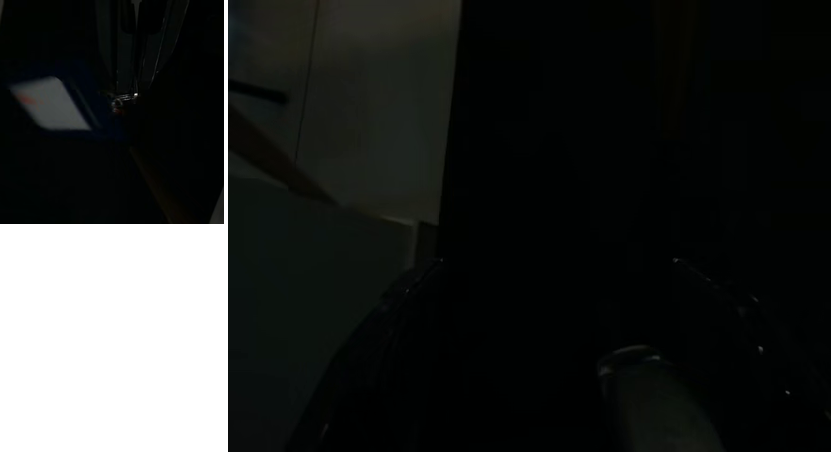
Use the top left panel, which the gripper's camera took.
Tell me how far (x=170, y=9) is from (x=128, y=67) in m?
0.029

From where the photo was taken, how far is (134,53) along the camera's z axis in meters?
0.080

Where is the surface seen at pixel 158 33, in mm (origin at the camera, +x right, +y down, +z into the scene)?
(18, -31, 73)

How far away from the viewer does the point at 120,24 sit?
7.2 cm

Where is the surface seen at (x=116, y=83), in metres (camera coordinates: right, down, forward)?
(0.003, -0.015, 0.098)

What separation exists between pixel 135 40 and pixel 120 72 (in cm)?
1.7

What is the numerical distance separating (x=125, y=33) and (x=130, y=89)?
3.4cm

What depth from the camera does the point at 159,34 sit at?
7.3 centimetres

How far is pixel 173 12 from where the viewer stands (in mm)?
67

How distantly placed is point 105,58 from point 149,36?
0.067 ft

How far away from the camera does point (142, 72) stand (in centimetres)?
8.9

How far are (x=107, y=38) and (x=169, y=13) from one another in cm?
2.5

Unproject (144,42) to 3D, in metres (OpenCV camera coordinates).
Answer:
(0.013, -0.028, 0.076)

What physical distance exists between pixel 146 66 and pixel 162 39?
15 mm

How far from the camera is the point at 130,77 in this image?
0.302 feet

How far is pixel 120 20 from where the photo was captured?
0.071 m

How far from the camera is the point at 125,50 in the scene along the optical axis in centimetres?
7.9

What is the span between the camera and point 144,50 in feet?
0.260
